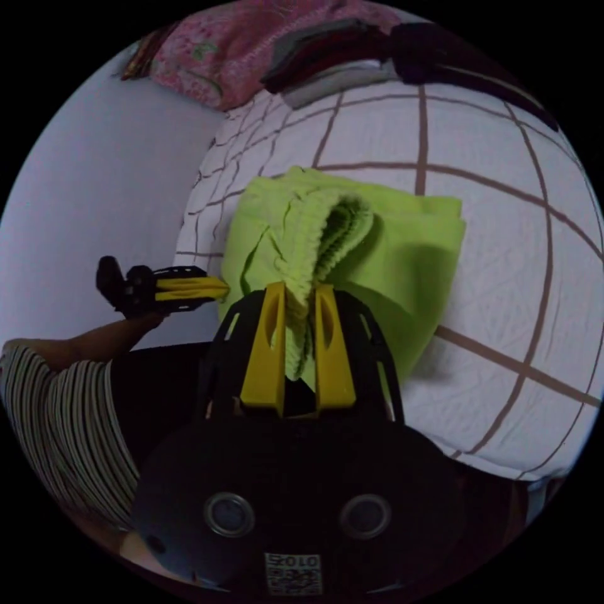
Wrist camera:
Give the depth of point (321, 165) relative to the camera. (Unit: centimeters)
about 20.3 centimetres

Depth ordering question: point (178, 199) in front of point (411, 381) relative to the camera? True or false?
false

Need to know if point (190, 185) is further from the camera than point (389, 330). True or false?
true

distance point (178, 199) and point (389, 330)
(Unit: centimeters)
about 81.5 centimetres

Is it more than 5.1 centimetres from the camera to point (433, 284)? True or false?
true

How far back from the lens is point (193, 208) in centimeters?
about 53.0 centimetres

